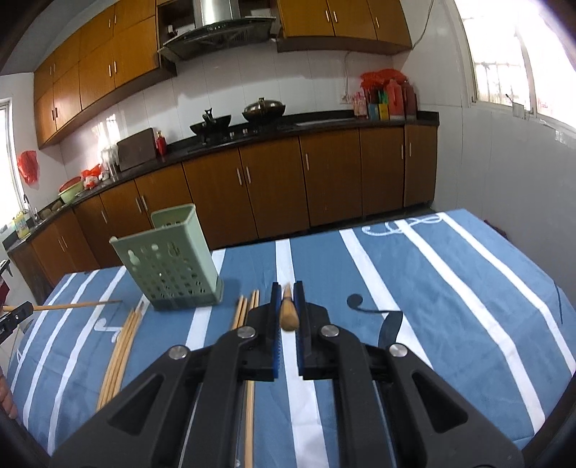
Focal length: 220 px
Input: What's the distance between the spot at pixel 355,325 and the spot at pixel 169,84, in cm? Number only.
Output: 214.3
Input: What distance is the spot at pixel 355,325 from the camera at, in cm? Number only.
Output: 25.3
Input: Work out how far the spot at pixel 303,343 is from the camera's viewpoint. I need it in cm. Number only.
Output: 6.9
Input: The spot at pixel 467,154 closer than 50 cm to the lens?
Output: No.
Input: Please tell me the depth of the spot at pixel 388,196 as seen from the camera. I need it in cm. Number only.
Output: 159.3
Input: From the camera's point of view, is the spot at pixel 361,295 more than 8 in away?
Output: Yes.
